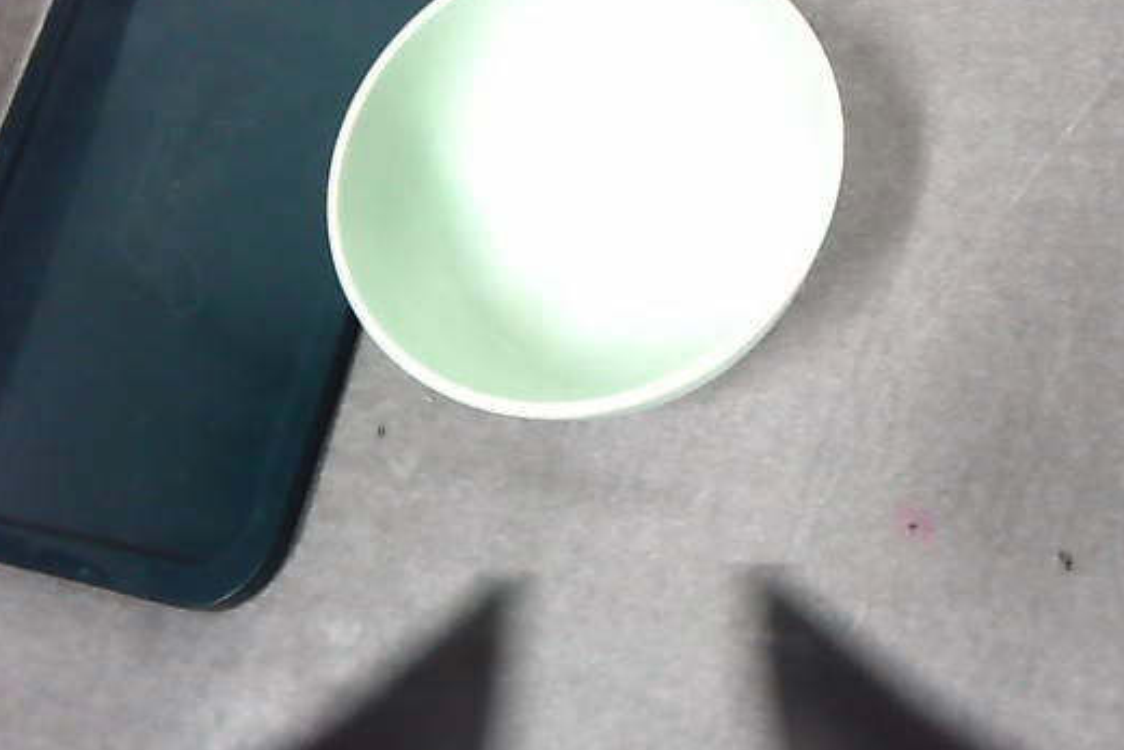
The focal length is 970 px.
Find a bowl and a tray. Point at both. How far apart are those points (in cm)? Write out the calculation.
Bowl: pixel (591, 176), depth ≈ 31.5 cm
Tray: pixel (158, 219), depth ≈ 33.7 cm
Offset in the image plane ≈ 14.9 cm
Depth offset = 33.7 − 31.5 = 2.2 cm
Total distance = √(offset in the image plane² + depth offset²) = √(14.9² + 2.2²) = 15.1 cm
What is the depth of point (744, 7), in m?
0.263
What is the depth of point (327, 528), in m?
0.295
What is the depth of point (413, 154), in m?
0.287
